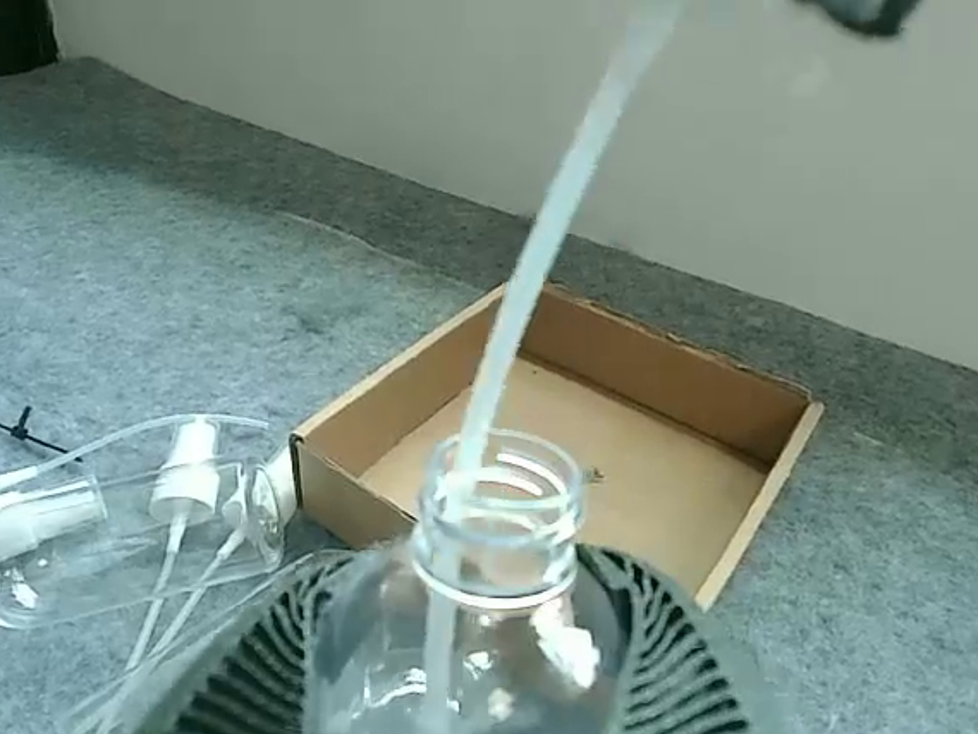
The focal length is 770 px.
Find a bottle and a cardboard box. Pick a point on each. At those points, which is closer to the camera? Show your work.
Bottle: at (459, 726), depth ≈ 9.9 cm
Cardboard box: at (688, 439), depth ≈ 36.1 cm
Depths: 9.9 < 36.1
Answer: bottle
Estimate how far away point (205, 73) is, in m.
0.60
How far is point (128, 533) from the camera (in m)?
0.29
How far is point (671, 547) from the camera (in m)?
0.31
